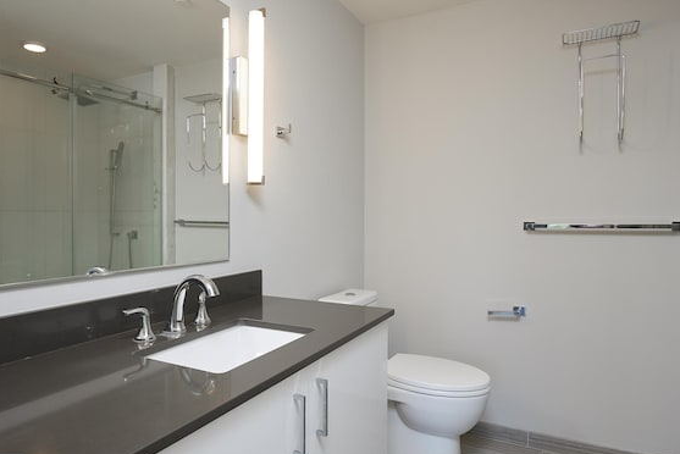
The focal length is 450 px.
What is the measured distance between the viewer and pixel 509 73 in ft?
8.13

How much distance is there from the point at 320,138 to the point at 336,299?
0.83 m

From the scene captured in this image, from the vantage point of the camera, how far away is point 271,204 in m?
1.97

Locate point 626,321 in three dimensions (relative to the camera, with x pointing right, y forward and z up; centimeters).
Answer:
(142, 228, -47)

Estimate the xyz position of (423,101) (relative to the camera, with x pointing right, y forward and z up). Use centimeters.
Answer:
(49, 270, 74)

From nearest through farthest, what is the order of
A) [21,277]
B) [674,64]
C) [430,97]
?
[21,277], [674,64], [430,97]

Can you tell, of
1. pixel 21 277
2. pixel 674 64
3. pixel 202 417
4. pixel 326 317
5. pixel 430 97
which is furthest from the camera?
pixel 430 97

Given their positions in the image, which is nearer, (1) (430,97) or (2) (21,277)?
(2) (21,277)

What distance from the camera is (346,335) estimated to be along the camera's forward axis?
1.31 metres

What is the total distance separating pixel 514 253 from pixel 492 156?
543 millimetres

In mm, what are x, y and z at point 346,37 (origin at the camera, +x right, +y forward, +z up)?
(34, 2623, 1103)

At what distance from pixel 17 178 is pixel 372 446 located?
1.34m

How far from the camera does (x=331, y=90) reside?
8.05ft

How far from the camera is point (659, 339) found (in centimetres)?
222

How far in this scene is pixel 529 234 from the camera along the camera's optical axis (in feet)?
8.07

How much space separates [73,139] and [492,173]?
2.05 m

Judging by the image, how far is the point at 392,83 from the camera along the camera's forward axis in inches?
110

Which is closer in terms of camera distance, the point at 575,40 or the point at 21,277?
the point at 21,277

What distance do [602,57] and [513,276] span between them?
3.91 feet

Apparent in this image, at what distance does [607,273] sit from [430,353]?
103 centimetres

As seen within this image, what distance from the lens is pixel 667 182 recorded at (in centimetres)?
219

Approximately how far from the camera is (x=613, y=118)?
228 cm

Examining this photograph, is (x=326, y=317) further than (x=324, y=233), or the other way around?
(x=324, y=233)
